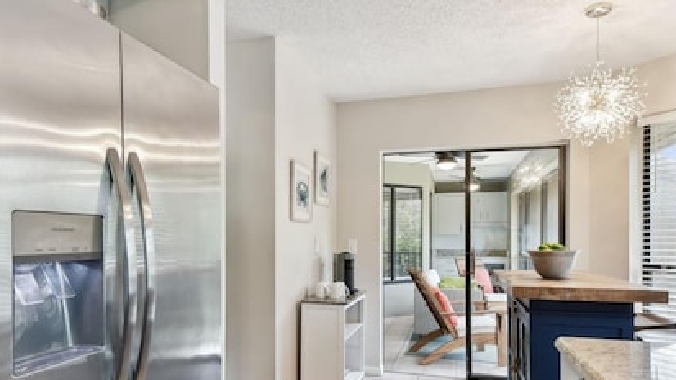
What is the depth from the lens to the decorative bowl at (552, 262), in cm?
243.0
